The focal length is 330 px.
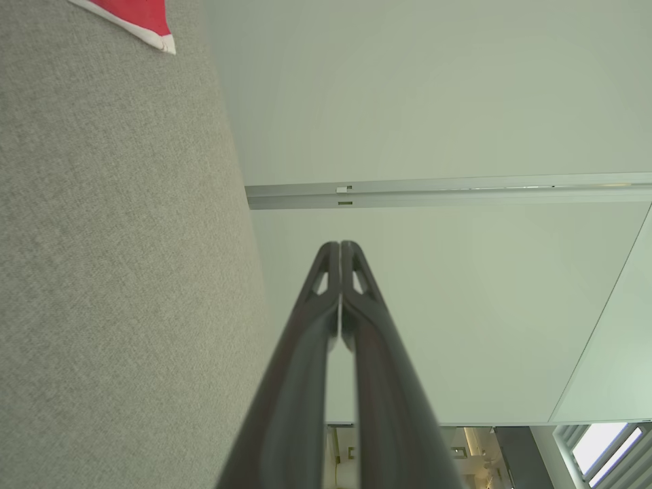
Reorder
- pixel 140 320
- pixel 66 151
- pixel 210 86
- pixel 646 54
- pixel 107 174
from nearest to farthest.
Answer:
pixel 66 151 < pixel 107 174 < pixel 140 320 < pixel 210 86 < pixel 646 54

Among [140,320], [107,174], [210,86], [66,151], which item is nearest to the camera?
[66,151]

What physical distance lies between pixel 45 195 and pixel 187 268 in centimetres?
12.6

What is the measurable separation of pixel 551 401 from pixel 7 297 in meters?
1.404

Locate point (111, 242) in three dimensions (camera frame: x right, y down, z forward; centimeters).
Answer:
(-12.3, -0.1, 18.8)

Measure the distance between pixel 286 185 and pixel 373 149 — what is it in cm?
21.6

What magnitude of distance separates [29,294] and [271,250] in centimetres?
75.2

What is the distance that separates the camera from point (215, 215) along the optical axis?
1.046 feet

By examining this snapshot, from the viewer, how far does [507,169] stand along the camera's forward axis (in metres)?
0.710

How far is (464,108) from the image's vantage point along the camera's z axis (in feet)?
2.127

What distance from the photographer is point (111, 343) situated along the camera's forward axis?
19.0 cm

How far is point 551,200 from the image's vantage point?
0.746 m

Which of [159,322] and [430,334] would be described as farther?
[430,334]

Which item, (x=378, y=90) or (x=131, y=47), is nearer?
(x=131, y=47)

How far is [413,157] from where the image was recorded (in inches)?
28.05

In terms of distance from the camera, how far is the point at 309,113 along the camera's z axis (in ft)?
2.225

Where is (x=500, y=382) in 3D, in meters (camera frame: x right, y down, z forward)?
(0.563, 0.445, 1.067)

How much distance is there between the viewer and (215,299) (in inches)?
12.38

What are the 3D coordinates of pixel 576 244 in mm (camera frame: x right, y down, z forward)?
(623, -1, 804)

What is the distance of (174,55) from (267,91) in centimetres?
44.5

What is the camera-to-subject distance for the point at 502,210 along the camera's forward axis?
2.532 ft

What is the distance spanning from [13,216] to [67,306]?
50 millimetres
